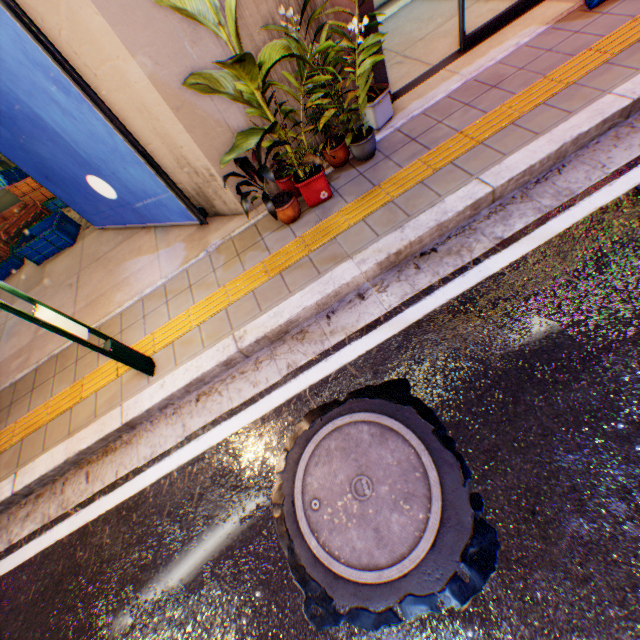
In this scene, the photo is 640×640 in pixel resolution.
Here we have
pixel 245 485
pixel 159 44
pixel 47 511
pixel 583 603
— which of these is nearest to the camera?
pixel 583 603

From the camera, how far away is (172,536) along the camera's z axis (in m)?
2.60

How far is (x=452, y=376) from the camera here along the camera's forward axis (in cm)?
240

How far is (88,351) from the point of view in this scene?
157 inches

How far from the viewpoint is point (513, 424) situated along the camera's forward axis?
2.10m

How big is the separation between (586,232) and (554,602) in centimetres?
252

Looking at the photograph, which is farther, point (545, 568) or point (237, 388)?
point (237, 388)

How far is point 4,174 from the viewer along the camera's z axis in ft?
20.1

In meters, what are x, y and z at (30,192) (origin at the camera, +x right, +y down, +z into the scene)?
(-6.07, -2.67, 6.71)

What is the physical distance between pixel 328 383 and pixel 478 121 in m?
3.14

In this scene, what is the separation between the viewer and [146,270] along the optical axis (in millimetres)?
4434

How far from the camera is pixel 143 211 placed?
178 inches

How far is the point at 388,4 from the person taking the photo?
18.8 feet

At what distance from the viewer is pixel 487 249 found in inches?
111

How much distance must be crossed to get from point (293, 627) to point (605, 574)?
178 centimetres

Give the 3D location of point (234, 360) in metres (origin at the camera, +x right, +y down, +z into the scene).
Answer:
(-0.84, 0.40, 3.13)

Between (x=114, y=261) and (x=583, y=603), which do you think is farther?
(x=114, y=261)

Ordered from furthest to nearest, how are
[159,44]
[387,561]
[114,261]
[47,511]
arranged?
[114,261] > [47,511] > [159,44] > [387,561]

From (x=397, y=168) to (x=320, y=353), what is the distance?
7.26 feet

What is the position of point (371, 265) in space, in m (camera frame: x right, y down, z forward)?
(0.48, -0.50, 2.96)

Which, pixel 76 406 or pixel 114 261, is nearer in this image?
pixel 76 406

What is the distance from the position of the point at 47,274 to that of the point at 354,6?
20.2 feet

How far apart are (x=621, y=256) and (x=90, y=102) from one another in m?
4.77
